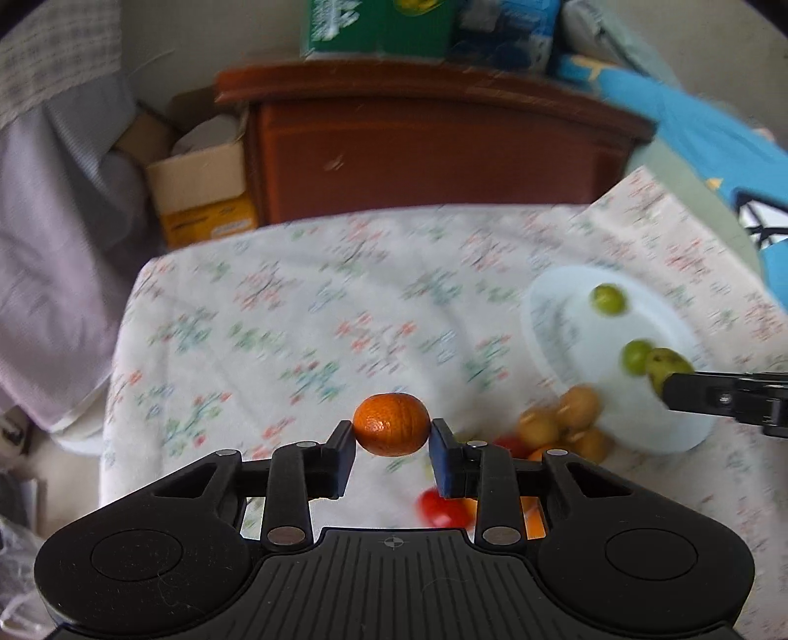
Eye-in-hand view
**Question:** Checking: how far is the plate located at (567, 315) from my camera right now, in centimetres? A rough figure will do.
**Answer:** 29 centimetres

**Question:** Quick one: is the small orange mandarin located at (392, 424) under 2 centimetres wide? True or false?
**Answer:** false

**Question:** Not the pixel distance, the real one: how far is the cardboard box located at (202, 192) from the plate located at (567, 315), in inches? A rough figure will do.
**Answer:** 17 inches

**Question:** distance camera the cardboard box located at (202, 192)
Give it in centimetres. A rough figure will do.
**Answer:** 39 centimetres

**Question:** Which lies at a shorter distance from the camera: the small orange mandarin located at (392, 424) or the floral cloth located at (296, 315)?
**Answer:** the small orange mandarin

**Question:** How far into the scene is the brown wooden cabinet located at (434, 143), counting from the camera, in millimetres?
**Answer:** 313 millimetres

